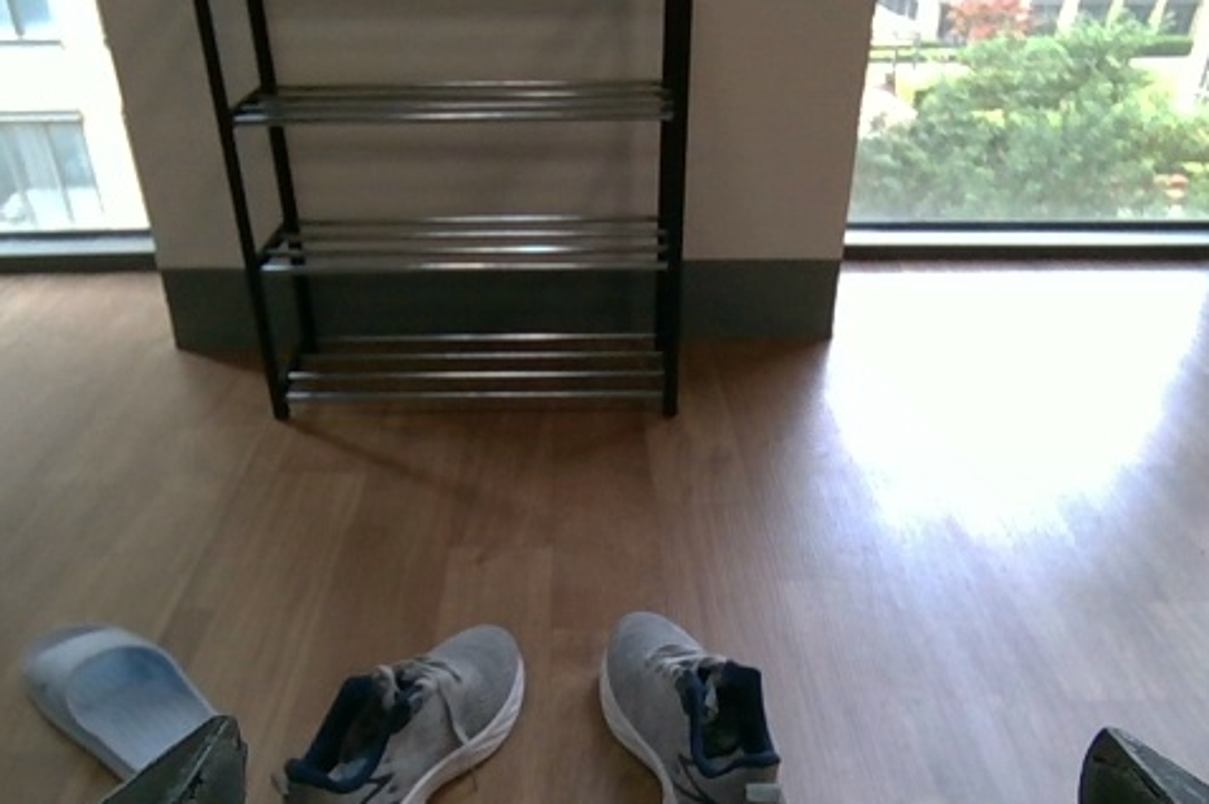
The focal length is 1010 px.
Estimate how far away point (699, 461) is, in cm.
117.4
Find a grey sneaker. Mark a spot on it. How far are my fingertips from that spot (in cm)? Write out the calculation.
Where the fingertips would meet: pixel (661, 754), depth ≈ 10.0 cm
Grey sneaker: pixel (411, 724), depth ≈ 72.5 cm
Ahead = object depth - fingertip depth = 72.5 - 10.0 = 62.5 cm
Right of the fingertips ≈ -13.1 cm
Down from the fingertips ≈ 11.9 cm
Distance = sqrt(ahead^2 + right^2 + down^2) = sqrt(62.5^2 + (-13.1)^2 + 11.9^2) = 65.0 cm
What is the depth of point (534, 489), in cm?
112.6
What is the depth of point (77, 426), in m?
1.27
